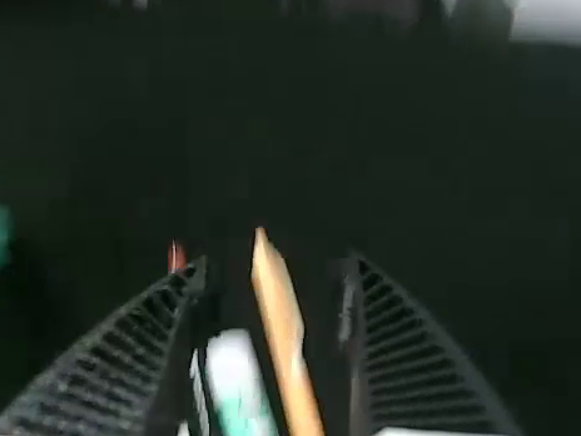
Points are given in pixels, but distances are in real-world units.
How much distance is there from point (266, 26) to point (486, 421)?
14.37 inches

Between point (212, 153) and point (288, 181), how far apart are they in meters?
0.050

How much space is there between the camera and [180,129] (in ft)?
1.130

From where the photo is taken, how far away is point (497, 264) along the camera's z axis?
29.8cm

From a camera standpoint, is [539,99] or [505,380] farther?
[539,99]

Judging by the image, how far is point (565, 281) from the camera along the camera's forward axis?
295 millimetres

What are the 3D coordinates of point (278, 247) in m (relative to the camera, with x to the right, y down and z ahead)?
(-0.006, 0.016, 0.299)

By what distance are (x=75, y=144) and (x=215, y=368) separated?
0.546 feet

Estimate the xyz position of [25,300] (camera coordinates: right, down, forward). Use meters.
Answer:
(-0.130, 0.040, 0.278)

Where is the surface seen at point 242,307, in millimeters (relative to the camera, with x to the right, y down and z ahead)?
(-24, 44, 280)

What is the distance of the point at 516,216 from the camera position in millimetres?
316

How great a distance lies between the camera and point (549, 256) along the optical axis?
303 millimetres

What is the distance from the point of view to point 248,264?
0.294 m

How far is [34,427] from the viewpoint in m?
0.083

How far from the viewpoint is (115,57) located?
0.383m

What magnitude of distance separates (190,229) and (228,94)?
0.351ft

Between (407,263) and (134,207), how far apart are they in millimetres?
151

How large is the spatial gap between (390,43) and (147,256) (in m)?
0.228

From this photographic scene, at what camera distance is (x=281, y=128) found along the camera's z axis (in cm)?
34.7

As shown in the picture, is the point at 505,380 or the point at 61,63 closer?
the point at 505,380
